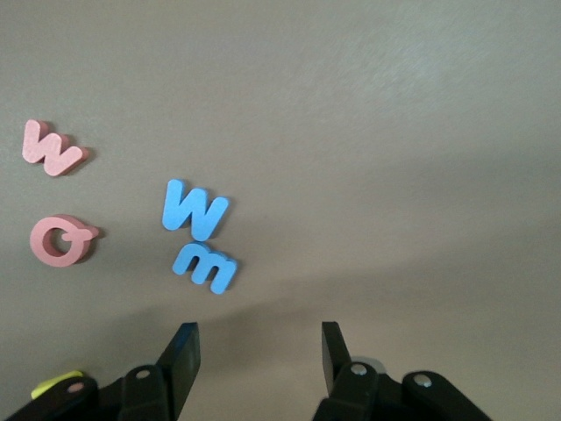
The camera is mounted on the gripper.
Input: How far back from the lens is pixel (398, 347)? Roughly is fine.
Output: Maybe 24cm.
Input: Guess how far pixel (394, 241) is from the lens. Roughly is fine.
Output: I'd say 23cm.
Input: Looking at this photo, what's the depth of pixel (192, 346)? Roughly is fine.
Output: That's 15cm.
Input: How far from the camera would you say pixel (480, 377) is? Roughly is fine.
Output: Its depth is about 25cm.
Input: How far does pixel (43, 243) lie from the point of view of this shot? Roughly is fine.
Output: Pixel (43, 243) sits about 21cm away.
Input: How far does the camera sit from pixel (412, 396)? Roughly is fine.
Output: It's about 10cm away.
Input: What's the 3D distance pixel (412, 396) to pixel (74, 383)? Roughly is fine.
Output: Close to 10cm.
